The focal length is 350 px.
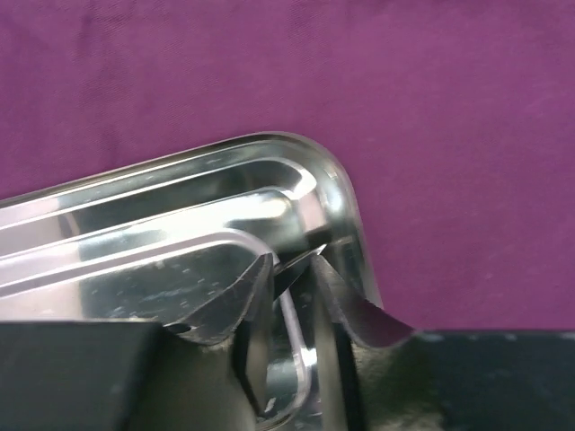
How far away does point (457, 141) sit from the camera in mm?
146

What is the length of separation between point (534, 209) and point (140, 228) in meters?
0.167

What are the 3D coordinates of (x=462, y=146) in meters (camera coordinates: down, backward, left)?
(-0.031, -0.146, -0.070)

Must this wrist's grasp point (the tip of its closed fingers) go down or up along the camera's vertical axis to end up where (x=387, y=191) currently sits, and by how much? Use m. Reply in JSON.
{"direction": "up", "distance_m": 0.030}

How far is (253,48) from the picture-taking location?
0.142 metres

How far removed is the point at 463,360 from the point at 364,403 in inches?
1.39

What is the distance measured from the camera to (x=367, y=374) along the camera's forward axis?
0.051 m

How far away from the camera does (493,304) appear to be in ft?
0.499

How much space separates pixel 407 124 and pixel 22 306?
18.2 centimetres

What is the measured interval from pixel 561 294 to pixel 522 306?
18 millimetres

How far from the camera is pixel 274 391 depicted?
15.4 centimetres

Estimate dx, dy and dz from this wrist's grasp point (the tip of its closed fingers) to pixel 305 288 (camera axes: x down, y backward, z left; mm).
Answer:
(11, 0, -6)

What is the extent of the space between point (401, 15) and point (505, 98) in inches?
2.15

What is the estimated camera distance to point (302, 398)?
15.4cm

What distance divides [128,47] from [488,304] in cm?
18.6

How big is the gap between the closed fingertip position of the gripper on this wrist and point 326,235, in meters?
0.019

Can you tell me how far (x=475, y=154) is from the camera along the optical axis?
0.146 m

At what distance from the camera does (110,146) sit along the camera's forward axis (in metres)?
0.146

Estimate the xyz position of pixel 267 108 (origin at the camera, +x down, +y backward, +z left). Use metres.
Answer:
(-0.046, -0.144, 0.011)

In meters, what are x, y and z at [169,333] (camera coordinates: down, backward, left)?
(0.013, -0.041, 0.015)

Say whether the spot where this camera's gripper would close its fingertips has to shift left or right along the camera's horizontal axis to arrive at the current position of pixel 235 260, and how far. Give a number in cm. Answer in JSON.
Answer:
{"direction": "left", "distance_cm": 2.3}

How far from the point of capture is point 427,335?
3.6 cm

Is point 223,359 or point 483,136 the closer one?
point 223,359

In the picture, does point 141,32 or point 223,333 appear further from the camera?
point 141,32

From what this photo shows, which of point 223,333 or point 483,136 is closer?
point 223,333
